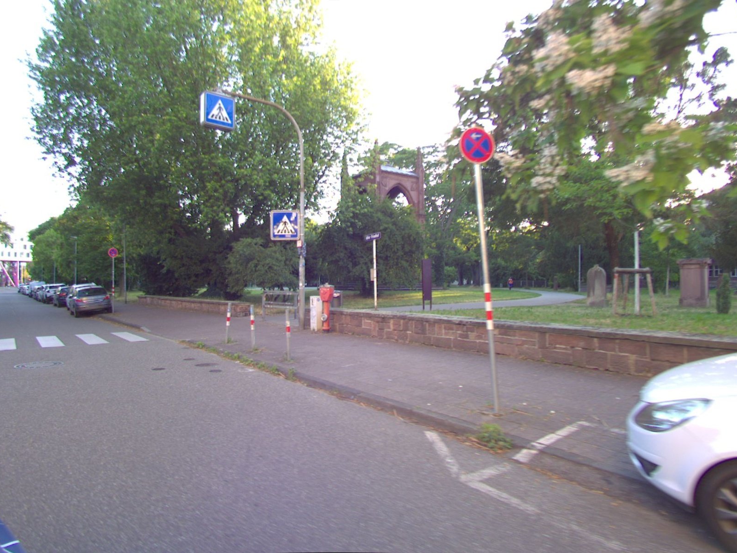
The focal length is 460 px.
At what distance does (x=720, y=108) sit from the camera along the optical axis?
10.6 feet

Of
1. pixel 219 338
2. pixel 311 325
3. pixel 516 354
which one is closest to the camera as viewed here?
pixel 516 354

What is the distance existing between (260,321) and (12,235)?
33.2 metres

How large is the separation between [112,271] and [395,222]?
103 feet

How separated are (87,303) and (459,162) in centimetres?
2219

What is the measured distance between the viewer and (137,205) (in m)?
23.6

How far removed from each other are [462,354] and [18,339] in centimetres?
1224

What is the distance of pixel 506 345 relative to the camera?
8292 millimetres

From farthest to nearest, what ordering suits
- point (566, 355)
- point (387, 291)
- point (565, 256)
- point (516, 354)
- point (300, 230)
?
point (565, 256)
point (387, 291)
point (300, 230)
point (516, 354)
point (566, 355)

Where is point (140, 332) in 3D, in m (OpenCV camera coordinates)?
(-7.63, 1.81, 14.88)

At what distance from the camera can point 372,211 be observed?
2786 centimetres

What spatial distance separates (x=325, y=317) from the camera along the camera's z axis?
470 inches

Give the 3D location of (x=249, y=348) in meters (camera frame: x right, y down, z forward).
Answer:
(-2.62, 1.54, 9.95)

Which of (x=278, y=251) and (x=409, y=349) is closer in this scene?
(x=409, y=349)

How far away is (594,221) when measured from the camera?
2415cm

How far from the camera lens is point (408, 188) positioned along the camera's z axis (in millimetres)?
37540

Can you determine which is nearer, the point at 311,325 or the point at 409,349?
the point at 409,349

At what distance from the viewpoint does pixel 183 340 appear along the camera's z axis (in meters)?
12.1

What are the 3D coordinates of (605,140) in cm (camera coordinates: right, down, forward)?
(205, -114, 413)

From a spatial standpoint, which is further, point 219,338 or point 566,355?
point 219,338

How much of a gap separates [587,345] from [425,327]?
3.27m

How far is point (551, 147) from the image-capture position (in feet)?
15.3

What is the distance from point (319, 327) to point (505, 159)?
8.43 m
